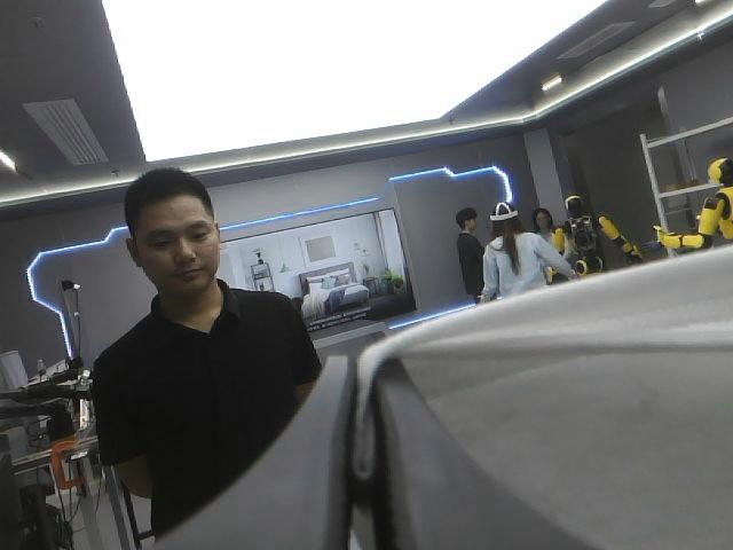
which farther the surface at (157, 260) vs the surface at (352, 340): The surface at (352, 340).
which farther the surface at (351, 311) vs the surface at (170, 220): The surface at (351, 311).
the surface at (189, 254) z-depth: 110.1 cm.
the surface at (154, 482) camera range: 121.5 cm.
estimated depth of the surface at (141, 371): 116.9 cm.
